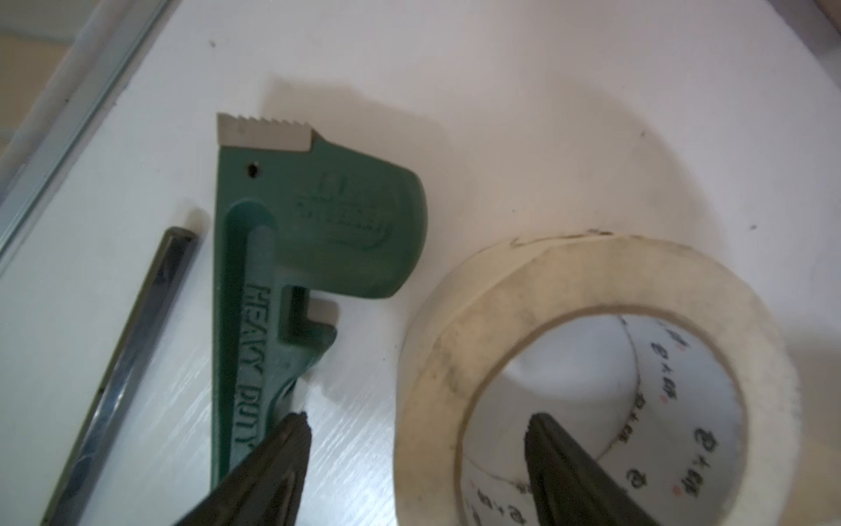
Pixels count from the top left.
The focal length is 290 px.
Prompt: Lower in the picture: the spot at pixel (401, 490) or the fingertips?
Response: the spot at pixel (401, 490)

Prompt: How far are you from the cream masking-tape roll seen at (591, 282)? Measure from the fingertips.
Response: 6.6 cm

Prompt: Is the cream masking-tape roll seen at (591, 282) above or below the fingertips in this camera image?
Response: above

